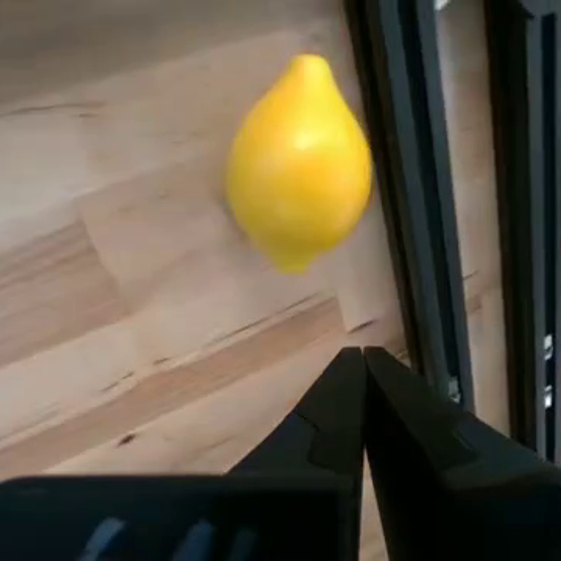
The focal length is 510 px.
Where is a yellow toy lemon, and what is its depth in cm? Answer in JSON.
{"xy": [301, 164], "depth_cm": 14.3}
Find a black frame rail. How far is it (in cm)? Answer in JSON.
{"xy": [391, 24], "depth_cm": 15.7}
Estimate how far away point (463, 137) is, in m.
0.20
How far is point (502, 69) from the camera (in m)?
0.19
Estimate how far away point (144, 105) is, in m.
0.15
